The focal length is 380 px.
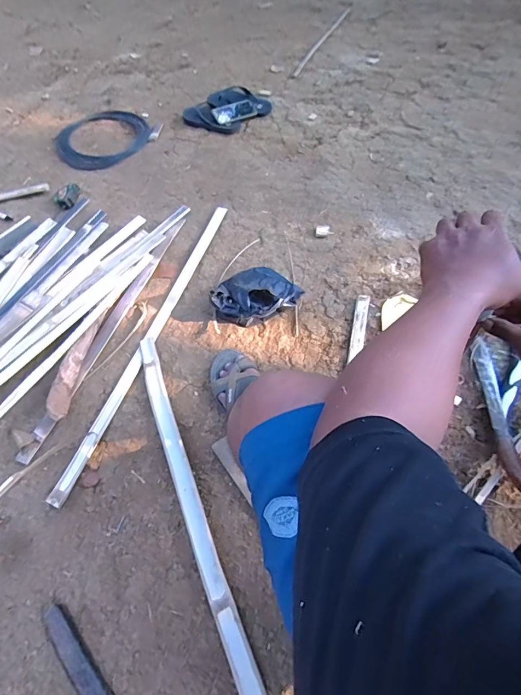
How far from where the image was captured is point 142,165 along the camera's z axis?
1.340 meters

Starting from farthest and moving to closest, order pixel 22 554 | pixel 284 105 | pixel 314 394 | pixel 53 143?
pixel 284 105, pixel 53 143, pixel 22 554, pixel 314 394

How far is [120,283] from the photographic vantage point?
3.278 feet

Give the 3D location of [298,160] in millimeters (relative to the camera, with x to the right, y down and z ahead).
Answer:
(132, -684, 1352)

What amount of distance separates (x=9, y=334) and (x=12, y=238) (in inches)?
11.81

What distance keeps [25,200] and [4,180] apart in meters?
0.170

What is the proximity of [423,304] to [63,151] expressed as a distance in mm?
1504

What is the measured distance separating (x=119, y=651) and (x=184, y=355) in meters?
0.558

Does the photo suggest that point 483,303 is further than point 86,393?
No

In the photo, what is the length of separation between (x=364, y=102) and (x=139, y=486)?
67.20 inches

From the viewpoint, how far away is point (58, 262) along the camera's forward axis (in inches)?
41.13

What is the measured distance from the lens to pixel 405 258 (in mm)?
1077

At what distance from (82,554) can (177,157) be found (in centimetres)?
124.9

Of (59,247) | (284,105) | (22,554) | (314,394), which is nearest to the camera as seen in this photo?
(314,394)

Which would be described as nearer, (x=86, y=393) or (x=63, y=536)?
(x=63, y=536)

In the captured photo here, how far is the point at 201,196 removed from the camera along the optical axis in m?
1.243

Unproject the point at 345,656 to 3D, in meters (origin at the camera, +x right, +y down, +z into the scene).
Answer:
(0.028, 0.104, 0.140)

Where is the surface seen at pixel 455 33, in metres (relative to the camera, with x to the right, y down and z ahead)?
(1.076, -1.760, 2.079)

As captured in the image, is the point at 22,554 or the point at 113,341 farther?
the point at 113,341

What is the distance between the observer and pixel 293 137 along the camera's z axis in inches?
55.91

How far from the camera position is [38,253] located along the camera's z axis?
1.041m

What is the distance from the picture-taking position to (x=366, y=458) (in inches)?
9.32

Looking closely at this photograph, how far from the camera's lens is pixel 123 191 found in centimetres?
126.3
